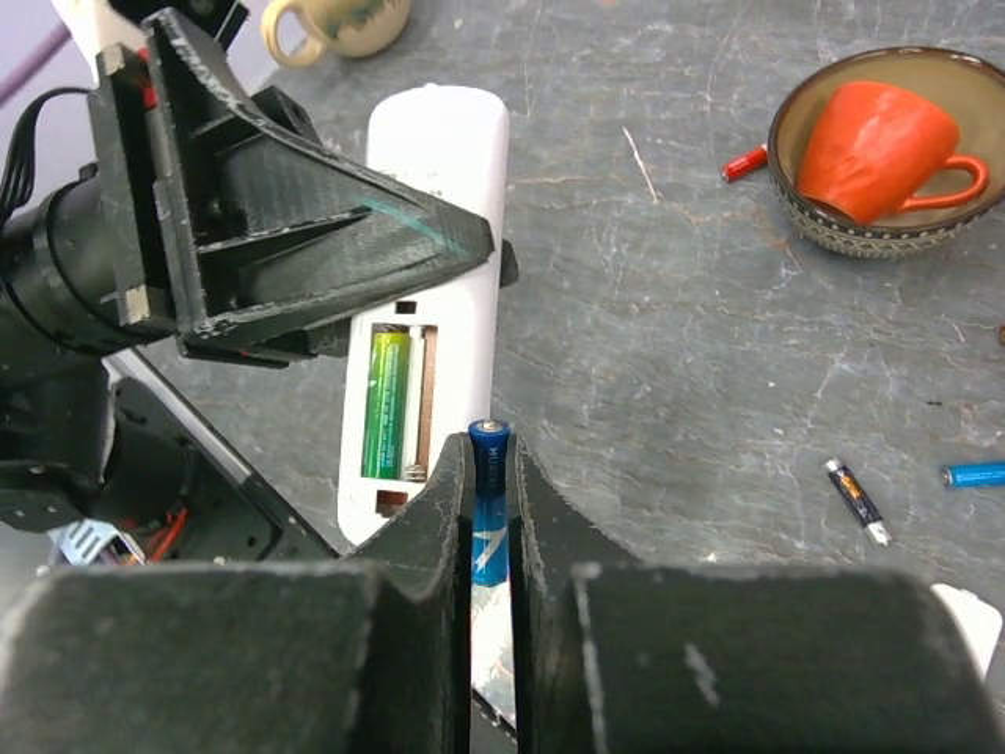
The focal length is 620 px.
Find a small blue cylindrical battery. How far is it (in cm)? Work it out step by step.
Location: (490, 432)
Edges: (489, 420), (489, 585)
Size in pixels = 585 - 420 = 165 px
True size ≈ 4.1 cm
Distance = focal length · true size / size in pixels = 620 · 4.1 / 165 = 15.4 cm
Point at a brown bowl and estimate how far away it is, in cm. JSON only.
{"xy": [964, 85], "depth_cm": 29.7}
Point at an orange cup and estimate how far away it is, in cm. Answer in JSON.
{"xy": [881, 140], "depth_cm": 28.7}
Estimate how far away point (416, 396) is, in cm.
17.4
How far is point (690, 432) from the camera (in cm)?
32.7
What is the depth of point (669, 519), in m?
0.313
